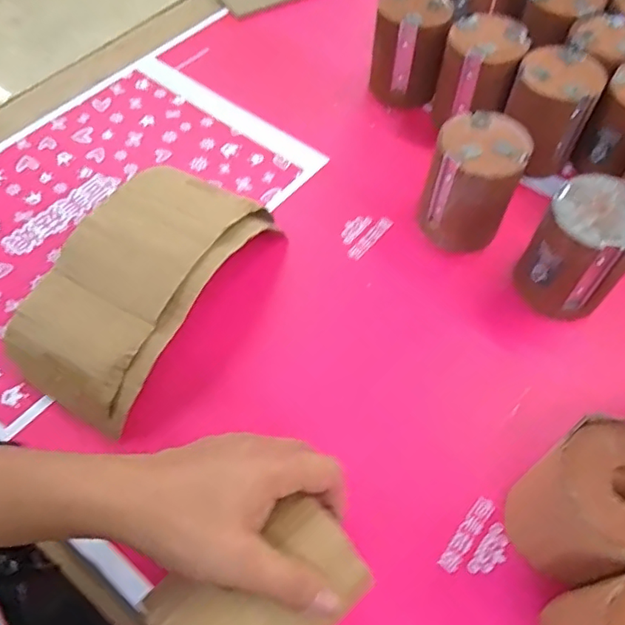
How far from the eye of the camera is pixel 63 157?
0.59 m

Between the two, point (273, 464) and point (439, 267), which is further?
point (439, 267)

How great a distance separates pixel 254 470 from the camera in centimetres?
30.6

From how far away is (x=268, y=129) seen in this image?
630 millimetres

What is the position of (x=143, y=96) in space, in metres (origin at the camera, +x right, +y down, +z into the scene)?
(-0.194, -0.247, 0.651)

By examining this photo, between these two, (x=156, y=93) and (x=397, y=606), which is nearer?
(x=397, y=606)

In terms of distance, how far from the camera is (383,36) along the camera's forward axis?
0.60 meters

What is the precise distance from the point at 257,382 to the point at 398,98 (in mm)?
370

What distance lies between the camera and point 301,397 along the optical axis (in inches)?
18.65

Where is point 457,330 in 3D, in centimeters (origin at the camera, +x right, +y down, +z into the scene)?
(13.2, 1.7, 50.5)

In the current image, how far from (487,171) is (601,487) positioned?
0.26 m

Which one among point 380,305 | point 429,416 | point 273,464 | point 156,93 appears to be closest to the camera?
point 273,464

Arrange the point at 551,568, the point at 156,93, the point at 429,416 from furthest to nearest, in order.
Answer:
the point at 156,93, the point at 429,416, the point at 551,568

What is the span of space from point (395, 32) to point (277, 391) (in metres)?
0.40

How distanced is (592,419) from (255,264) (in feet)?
1.00

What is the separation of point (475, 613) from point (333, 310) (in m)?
0.27

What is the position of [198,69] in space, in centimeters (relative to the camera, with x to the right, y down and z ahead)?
(-13.7, -29.2, 68.3)

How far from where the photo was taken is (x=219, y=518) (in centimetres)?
28.9

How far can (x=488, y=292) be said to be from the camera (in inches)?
20.40

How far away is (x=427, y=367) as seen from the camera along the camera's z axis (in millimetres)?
491

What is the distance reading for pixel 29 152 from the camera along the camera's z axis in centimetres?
59.9
